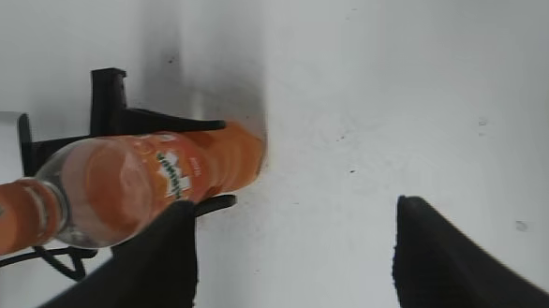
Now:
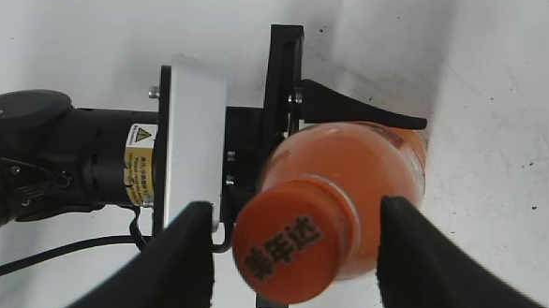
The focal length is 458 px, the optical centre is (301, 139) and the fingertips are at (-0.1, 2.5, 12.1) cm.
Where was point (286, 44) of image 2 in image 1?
[105, 84]
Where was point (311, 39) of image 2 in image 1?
[163, 70]
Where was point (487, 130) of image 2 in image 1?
[306, 117]
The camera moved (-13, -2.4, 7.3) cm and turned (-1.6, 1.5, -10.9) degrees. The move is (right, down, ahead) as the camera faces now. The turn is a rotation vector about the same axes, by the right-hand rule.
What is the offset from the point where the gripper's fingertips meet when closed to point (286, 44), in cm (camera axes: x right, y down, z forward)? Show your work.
Match in image 1: (105, 84)
Lens distortion: small
Without the rotation = (105, 84) rotated by (1.6, -1.5, 10.9) degrees = (105, 32)
Shift in x = 105 - 286 = -181 px
Pixels from centre = 105 - 301 = -196 px
Depth = (focal length * move right - pixels from centre * move ahead) / shift = (458 * (-13) - (-196) * 7.3) / (-181) = (-5954 - (-1430.8)) / (-181) = -4523.2 / (-181) = 25.0 cm
Right of the camera = (x - centre x) * depth / focal length = (286 - 301) * 25.0 / 458 = -0.8 cm
Down from the camera = (y - centre y) * depth / focal length = (44 - 139) * 25.0 / 458 = -5.2 cm
From the fingertips = (right, down, depth) - fingertips = (-0.8, -5.2, 25.0) - (-0.1, 2.5, 12.1) = (-0.7, -7.7, 12.9) cm
Would the fingertips close on that exact spot? no
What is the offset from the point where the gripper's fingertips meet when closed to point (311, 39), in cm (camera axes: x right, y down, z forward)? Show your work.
Match in image 1: (163, 70)
Lens distortion: small
Without the rotation = (163, 70) rotated by (1.6, -1.5, 10.9) degrees = (166, 30)
Shift in x = 166 - 311 = -145 px
Pixels from centre = 166 - 301 = -135 px
Depth = (focal length * move right - pixels from centre * move ahead) / shift = (458 * (-13) - (-135) * 7.3) / (-145) = (-5954 - (-985.5)) / (-145) = -4968.5 / (-145) = 34.3 cm
Right of the camera = (x - centre x) * depth / focal length = (311 - 301) * 34.3 / 458 = 0.7 cm
Down from the camera = (y - centre y) * depth / focal length = (39 - 139) * 34.3 / 458 = -7.5 cm
From the fingertips = (right, down, depth) - fingertips = (0.7, -7.5, 34.3) - (-0.1, 2.5, 12.1) = (0.8, -10.0, 22.2) cm
Would the fingertips close on that exact spot? no
